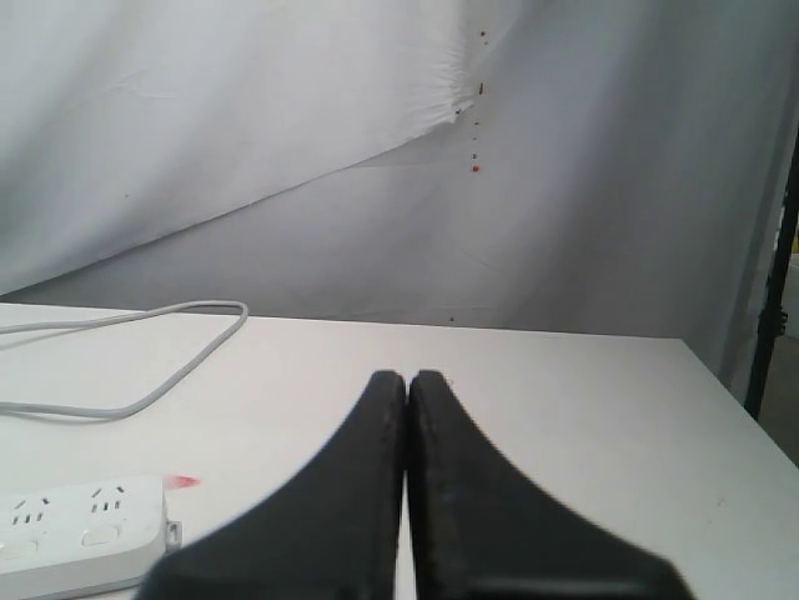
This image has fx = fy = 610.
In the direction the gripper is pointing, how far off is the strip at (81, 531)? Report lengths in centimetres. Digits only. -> 17.5
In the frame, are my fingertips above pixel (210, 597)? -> yes
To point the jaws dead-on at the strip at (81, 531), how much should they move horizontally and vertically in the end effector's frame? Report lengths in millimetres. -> left 176, down 184
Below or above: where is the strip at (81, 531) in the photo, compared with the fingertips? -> below
